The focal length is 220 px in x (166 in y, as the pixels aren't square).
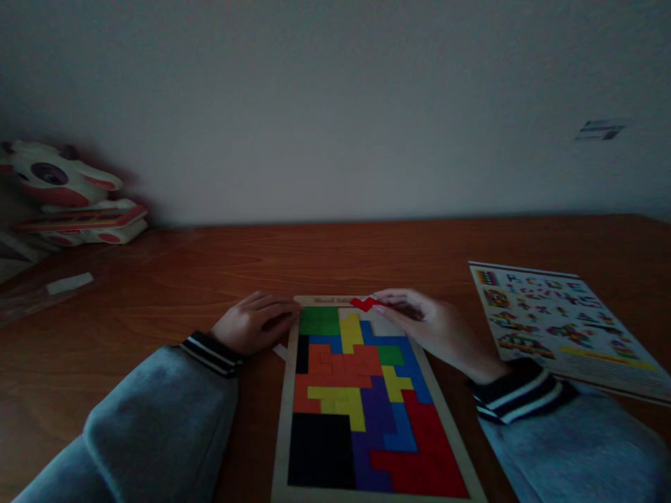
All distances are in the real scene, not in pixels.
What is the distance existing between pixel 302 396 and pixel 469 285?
35.0 centimetres

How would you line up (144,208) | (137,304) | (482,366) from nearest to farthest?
(482,366), (137,304), (144,208)

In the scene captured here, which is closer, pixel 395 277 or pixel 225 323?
pixel 225 323

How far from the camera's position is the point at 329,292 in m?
0.385

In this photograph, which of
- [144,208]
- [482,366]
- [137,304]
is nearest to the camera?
[482,366]

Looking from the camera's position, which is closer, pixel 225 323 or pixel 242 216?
pixel 225 323

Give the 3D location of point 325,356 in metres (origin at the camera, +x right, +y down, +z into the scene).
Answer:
(-0.016, 0.182, 0.288)

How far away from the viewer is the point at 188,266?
0.435 m

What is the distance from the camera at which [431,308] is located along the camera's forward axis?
0.922 ft

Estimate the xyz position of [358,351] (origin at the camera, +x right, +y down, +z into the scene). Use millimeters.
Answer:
(28, 175, 299)

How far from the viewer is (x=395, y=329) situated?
1.075ft

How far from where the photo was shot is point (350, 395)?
253 mm

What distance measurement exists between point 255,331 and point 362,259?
10.63 inches

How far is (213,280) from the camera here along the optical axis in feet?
1.317

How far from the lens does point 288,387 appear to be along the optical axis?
0.830 ft

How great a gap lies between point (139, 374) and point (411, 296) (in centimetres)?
33.8

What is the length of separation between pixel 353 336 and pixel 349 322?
2.6 centimetres

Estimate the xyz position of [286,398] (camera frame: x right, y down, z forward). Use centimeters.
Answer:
(-5.7, 22.1, 24.4)

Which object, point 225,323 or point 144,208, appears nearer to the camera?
point 225,323

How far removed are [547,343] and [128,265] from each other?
2.534 feet

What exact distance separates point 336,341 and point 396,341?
0.266ft

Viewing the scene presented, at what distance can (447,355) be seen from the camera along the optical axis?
25.7 centimetres

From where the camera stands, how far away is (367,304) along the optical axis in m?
0.328
